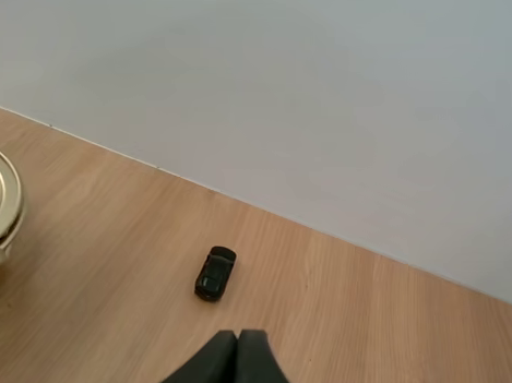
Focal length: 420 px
Q: Before I pick it up, is the tiny dark toy car @ column 216, row 274 wider than 5.4 cm? (Y/N)
A: N
Q: Tell me the distance from the camera to the tiny dark toy car @ column 216, row 274.
A: 40 cm
